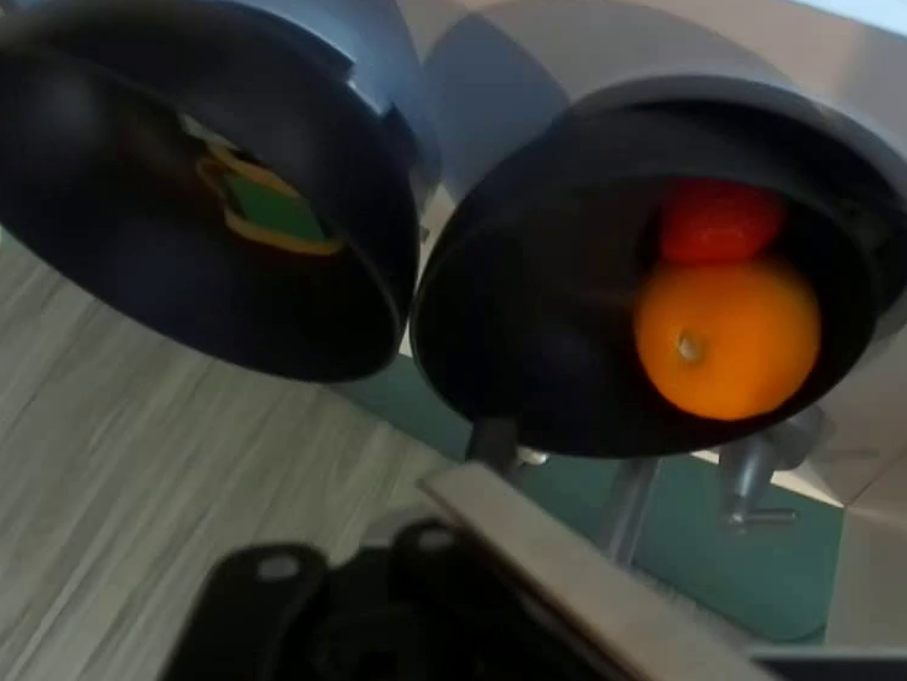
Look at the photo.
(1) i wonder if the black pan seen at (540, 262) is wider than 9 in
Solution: no
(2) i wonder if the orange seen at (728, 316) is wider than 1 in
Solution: yes
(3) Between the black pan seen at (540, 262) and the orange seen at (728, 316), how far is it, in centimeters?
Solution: It's about 8.1 cm.
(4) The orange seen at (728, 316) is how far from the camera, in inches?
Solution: The orange seen at (728, 316) sits about 13.1 in away.
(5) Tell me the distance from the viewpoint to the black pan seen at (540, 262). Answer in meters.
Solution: Close to 0.362 m.
